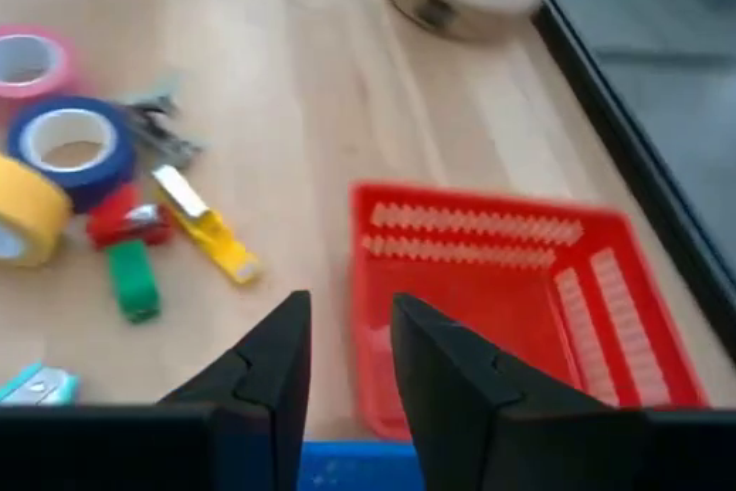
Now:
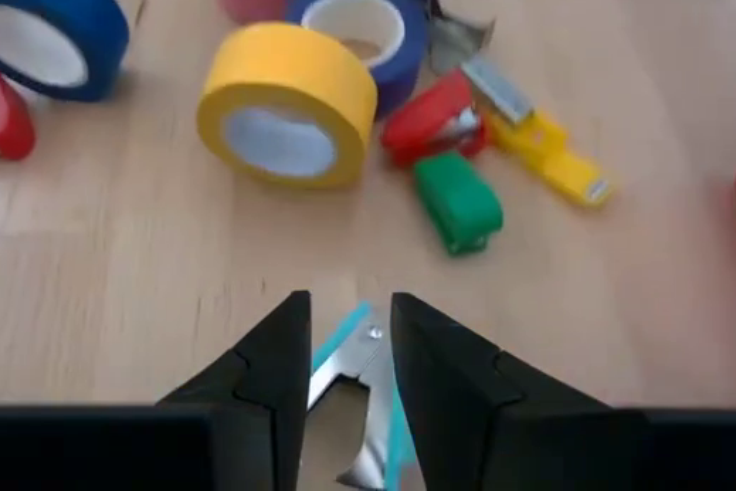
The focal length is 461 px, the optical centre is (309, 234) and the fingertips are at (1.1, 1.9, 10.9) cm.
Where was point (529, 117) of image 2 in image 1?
[205, 216]
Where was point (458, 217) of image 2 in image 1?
[124, 294]
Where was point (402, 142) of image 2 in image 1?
[98, 231]
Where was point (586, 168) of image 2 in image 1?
[242, 255]
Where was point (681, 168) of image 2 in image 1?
[318, 253]
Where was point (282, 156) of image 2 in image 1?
out of view
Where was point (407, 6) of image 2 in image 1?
[127, 123]
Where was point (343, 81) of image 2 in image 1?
[18, 192]
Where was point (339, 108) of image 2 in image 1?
[12, 213]
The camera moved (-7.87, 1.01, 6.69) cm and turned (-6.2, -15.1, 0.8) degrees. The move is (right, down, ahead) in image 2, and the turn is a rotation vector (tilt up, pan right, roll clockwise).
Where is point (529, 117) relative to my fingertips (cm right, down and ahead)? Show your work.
In image 1: (205, 216)
Lens distortion: small
With the camera's turn undone = (205, 216) rotated by (6.2, 15.1, -0.8) degrees = (327, 167)
Parallax in x = 327 - 529 = -202 px
Pixels from centre = 327 - 309 = 18 px
Depth = (focal length · move right - pixels from centre · move ahead) / parallax = (461 · (-7.87) - 18 · 6.69) / (-202) = (-3628.07 - 120.42) / (-202) = -3748.49 / (-202) = 18.6 cm
Right of the camera = (x - centre x) · depth / focal length = (529 - 309) · 18.6 / 461 = 8.9 cm
Down from the camera = (y - centre y) · depth / focal length = (117 - 234) · 18.6 / 461 = -4.7 cm
Offset = (right, down, depth) - fingertips = (8.9, -4.7, 18.6) - (1.1, 1.9, 10.9) = (7.8, -6.6, 7.7) cm
Between the fingers? no
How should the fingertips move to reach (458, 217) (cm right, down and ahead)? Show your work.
In image 1: (124, 294)
Lens distortion: small
With the camera's turn undone = (124, 294) rotated by (6.2, 15.1, -0.8) degrees = (256, 243)
Parallax in x = 256 - 458 = -202 px
Pixels from centre = 256 - 309 = -53 px
Depth = (focal length · move right - pixels from centre · move ahead) / parallax = (461 · (-7.87) - (-53) · 6.69) / (-202) = (-3628.07 - (-354.57)) / (-202) = -3273.5 / (-202) = 16.2 cm
Right of the camera = (x - centre x) · depth / focal length = (458 - 309) · 16.2 / 461 = 5.2 cm
Down from the camera = (y - centre y) · depth / focal length = (217 - 234) · 16.2 / 461 = -0.6 cm
Offset = (right, down, depth) - fingertips = (5.2, -0.6, 16.2) - (1.1, 1.9, 10.9) = (4.1, -2.5, 5.3) cm
Between the fingers? no
